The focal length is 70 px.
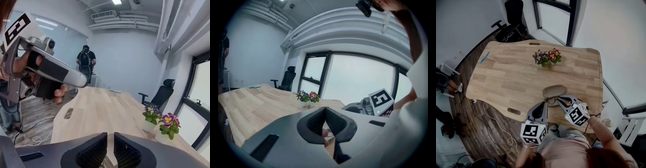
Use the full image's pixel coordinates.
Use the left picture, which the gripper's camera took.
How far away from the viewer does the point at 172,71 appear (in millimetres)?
1374

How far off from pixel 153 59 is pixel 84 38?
279.6cm

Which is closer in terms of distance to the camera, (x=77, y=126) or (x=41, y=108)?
(x=77, y=126)

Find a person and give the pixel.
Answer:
(86, 63)

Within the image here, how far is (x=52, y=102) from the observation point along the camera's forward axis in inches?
67.49

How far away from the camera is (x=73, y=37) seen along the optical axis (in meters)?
2.559

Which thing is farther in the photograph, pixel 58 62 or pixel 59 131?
pixel 59 131

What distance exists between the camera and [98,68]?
311.5 centimetres

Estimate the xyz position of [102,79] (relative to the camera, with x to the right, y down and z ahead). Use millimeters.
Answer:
(-90, -204, 3077)

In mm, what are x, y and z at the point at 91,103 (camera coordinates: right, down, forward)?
(-102, 149, 537)

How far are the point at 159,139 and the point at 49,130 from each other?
1408mm

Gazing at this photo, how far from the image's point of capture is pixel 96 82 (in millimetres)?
3028

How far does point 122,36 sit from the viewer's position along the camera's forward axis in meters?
2.559

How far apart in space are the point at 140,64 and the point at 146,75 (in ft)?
1.352

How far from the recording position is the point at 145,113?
1.023 ft

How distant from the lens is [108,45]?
284.3 centimetres

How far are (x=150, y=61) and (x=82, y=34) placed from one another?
110.16 inches

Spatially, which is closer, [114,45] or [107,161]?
[107,161]
